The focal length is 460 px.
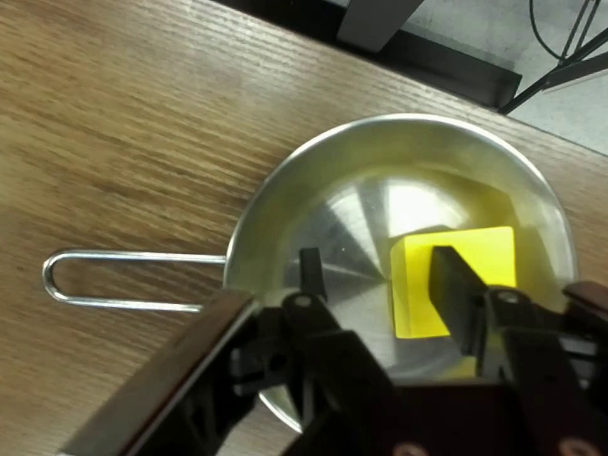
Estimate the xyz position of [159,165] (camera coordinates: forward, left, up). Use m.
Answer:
(0.192, 0.060, 0.026)

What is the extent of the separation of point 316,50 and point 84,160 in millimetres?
105

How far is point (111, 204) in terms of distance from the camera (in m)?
0.19

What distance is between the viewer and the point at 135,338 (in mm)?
200

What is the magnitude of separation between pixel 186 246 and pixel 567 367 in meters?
0.15

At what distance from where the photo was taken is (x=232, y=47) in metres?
0.19

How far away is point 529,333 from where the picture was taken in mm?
103

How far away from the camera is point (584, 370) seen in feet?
0.35

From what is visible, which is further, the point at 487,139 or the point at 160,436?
the point at 487,139

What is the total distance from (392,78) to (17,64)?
15.1 centimetres

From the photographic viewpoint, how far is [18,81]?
18.5 centimetres

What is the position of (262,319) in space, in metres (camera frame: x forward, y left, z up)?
(0.116, 0.010, -0.023)

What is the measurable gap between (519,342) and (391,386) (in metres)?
0.03

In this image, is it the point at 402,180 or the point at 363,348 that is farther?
the point at 402,180

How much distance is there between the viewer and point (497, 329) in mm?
107

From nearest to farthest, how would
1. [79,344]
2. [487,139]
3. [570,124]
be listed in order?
[487,139] → [79,344] → [570,124]

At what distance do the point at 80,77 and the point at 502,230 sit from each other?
0.17 metres

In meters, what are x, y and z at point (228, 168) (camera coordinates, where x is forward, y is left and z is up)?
(0.193, 0.031, 0.025)

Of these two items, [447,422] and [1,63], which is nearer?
[447,422]

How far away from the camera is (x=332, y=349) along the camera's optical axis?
10.1 cm

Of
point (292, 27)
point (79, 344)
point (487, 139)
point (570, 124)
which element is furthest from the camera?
point (570, 124)

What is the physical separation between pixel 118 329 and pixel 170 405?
12.6 cm

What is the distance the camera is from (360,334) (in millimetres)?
103
